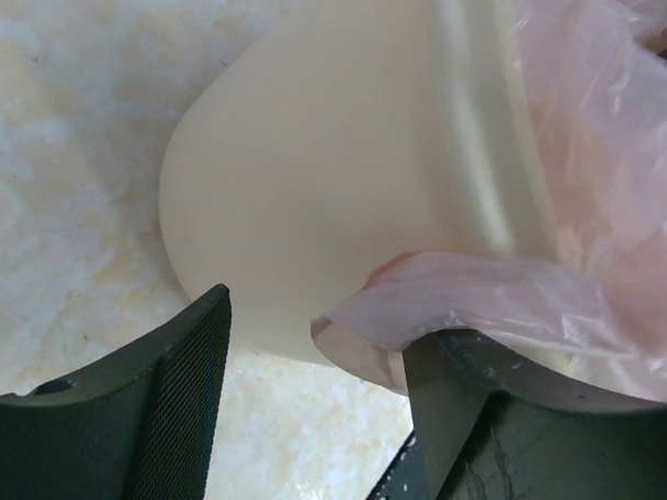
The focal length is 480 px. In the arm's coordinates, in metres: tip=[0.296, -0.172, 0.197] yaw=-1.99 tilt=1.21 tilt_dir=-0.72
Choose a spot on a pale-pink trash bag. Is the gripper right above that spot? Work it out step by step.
Pale-pink trash bag: pixel (646, 304)
Spot straight below the gripper: (315, 297)
Gap right in the picture ≈ 0.054 m
Gap up in the picture ≈ -0.004 m
Picture right, in the arm's axes = (cos(yaw), sin(yaw)) = (cos(-1.99), sin(-1.99)) = (-0.407, -0.913)
Picture up, in the arm's axes = (-sin(yaw), cos(yaw)) = (0.913, -0.407)
Move = gap right × picture right + gap up × picture up = 0.054 × (-0.407, -0.913) + (-0.004) × (0.913, -0.407) = (-0.026, -0.048) m
New position = tip + move = (0.296, -0.172) + (-0.026, -0.048) = (0.270, -0.220) m
Distance to move = √((-0.026)² + (-0.048)²) = 0.055 m
Lined up (within 0.02 m)? 0.055 ≥ 0.02, so no
